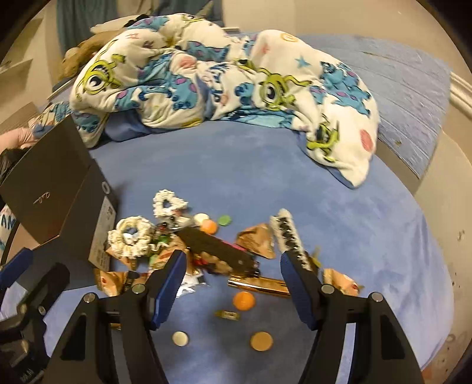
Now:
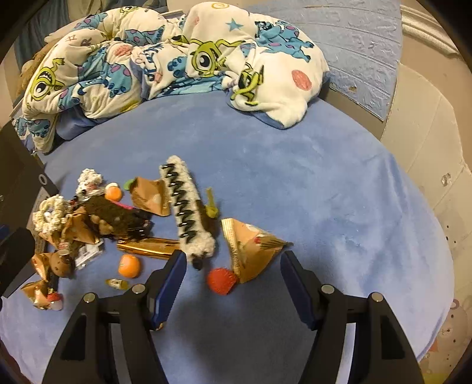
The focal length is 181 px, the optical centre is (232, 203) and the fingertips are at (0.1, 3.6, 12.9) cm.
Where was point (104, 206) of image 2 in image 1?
[218, 246]
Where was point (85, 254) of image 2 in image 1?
[182, 284]
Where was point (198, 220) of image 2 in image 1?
[309, 268]
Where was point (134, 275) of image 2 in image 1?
[249, 308]
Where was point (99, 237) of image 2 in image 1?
[197, 269]
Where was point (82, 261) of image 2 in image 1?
[178, 291]
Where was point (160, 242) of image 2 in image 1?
[275, 282]
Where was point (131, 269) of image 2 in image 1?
[248, 304]
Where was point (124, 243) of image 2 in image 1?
[238, 281]
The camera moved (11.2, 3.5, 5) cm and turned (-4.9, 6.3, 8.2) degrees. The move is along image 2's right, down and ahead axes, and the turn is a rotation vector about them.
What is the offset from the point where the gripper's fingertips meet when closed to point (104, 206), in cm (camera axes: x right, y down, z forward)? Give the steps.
Match in image 1: (218, 246)
Lens distortion: too large to triangulate
Depth ~ 16.6 cm
Right of the camera ~ -14.4 cm
Down from the camera ~ 0.3 cm
Offset = (right, down, depth) - fingertips = (-14.4, 0.3, 16.6) - (0.1, 3.6, 12.9) = (-14.5, -3.3, 3.7) cm
Would closing now pinch that exact spot? no
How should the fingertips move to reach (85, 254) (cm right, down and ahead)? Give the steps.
Match in image 1: (182, 284)
Lens distortion: too large to triangulate
Depth ~ 17.1 cm
Right of the camera ~ -19.1 cm
Down from the camera ~ 6.7 cm
Offset = (right, down, depth) - fingertips = (-19.1, 6.7, 17.1) - (0.1, 3.6, 12.9) = (-19.2, 3.1, 4.2) cm
Would closing now pinch that exact spot? no
